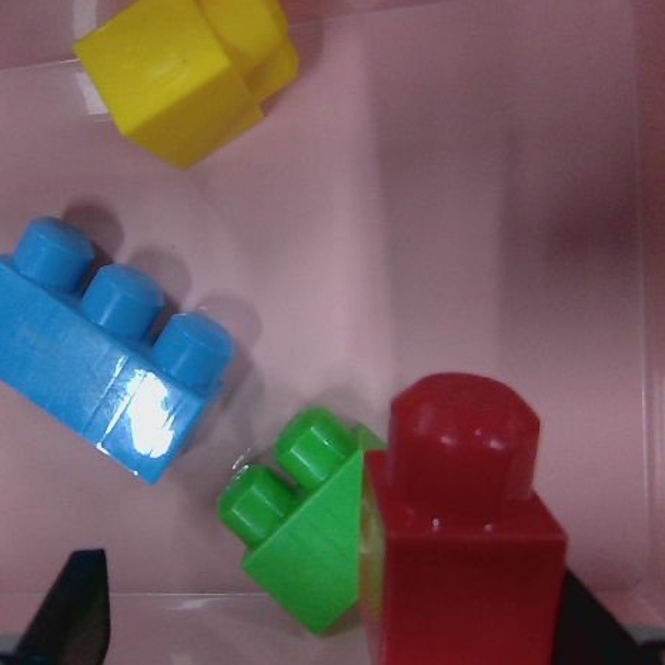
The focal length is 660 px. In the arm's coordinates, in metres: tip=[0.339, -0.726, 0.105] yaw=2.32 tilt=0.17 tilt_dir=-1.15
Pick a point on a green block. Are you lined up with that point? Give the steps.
Green block: pixel (297, 530)
Where the gripper would land: (325, 477)
Gap right in the image ≈ -0.011 m
Gap up in the image ≈ -0.020 m
Image right, in the arm's axes = (cos(yaw), sin(yaw)) = (cos(2.32), sin(2.32)) = (-0.681, 0.732)
Image up, in the arm's axes = (-sin(yaw), cos(yaw)) = (-0.732, -0.681)
Move = gap right * image right + gap up * image up = -0.011 * (-0.681, 0.732) + (-0.020) * (-0.732, -0.681) = (0.022, 0.006) m
Target = tip + move = (0.339, -0.726) + (0.022, 0.006) = (0.361, -0.720) m
Distance to move = sqrt(0.022^2 + 0.006^2) = 0.023 m
Lined up (within 0.02 m)? 0.023 >= 0.02, so no
